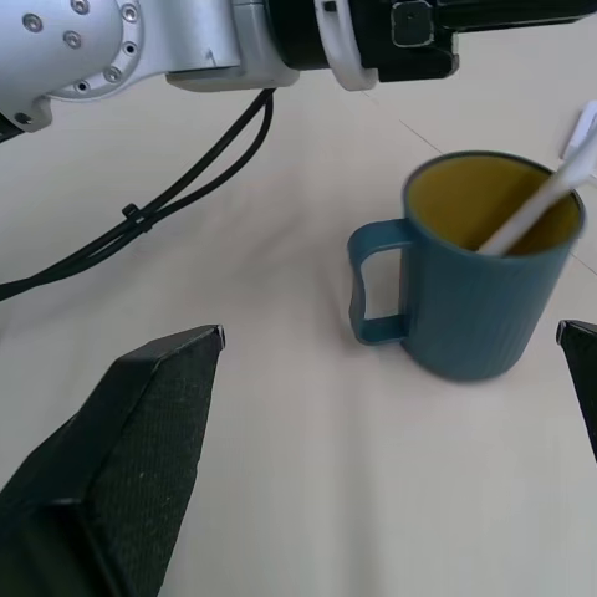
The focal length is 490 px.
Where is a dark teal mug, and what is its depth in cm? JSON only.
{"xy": [472, 307], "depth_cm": 21.4}
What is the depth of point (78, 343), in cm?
27.2
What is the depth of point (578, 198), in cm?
21.3
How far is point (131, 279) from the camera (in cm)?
29.9
